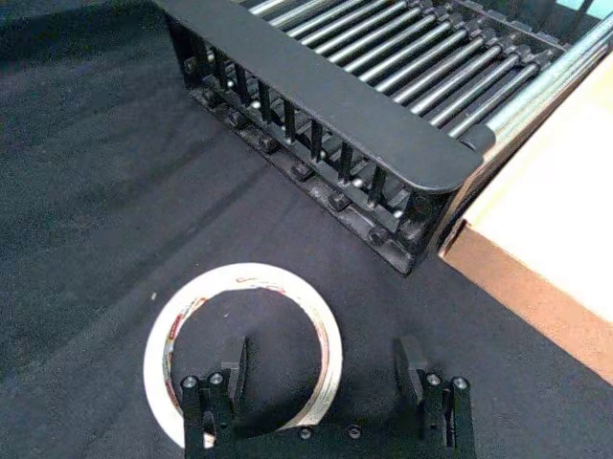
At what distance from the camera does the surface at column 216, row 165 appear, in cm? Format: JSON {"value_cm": 25.4}
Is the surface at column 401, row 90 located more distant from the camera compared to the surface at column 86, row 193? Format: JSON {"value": true}
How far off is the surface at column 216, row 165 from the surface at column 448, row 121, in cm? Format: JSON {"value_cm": 16.7}
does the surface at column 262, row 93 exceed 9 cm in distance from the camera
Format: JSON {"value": true}
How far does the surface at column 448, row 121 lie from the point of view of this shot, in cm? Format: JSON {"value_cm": 27.0}
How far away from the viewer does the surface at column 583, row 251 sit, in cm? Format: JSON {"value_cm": 21.6}
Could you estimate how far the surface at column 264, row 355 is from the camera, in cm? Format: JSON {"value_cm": 18.7}
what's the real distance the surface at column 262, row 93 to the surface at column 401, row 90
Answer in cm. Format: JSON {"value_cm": 11.8}
